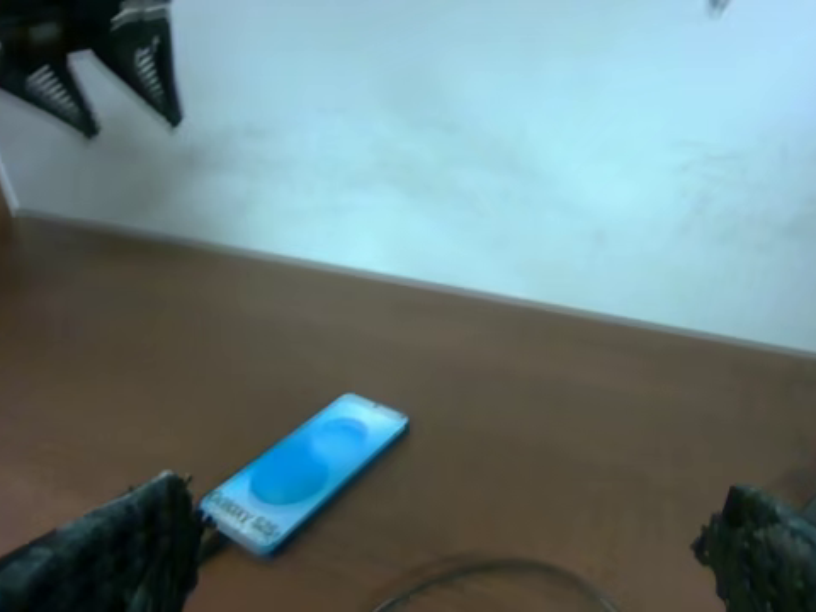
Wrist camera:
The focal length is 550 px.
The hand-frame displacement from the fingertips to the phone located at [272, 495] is 0.13 meters to the left, 0.21 meters down and 0.22 meters forward.
